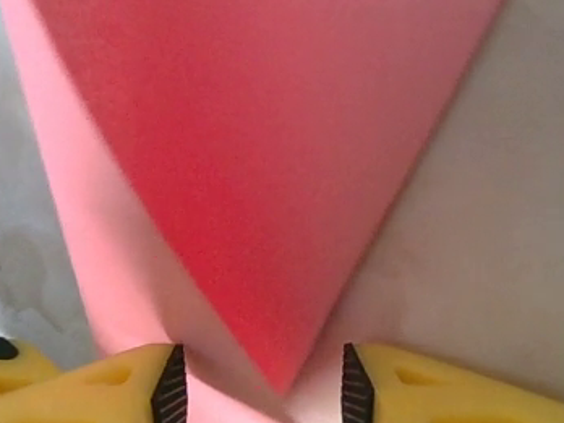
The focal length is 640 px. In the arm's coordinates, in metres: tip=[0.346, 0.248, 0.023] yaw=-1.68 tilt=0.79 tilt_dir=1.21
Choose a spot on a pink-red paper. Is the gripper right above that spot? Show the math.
Pink-red paper: pixel (245, 52)
Going straight down, the gripper lands at: (309, 345)
Error right in the image ≈ -0.007 m
Error up in the image ≈ 0.046 m
Image right, in the arm's axes = (cos(yaw), sin(yaw)) = (cos(-1.68), sin(-1.68)) = (-0.109, -0.994)
Image up, in the arm's axes = (-sin(yaw), cos(yaw)) = (0.994, -0.109)
Move = error right * image right + error up * image up = -0.007 * (-0.109, -0.994) + 0.046 * (0.994, -0.109) = (0.046, 0.002) m
Goal = tip + move = (0.346, 0.248) + (0.046, 0.002) = (0.392, 0.250) m
Length of the move = sqrt(0.046^2 + 0.002^2) = 0.046 m
Lined up (within 0.02 m)? 0.046 >= 0.02, so no
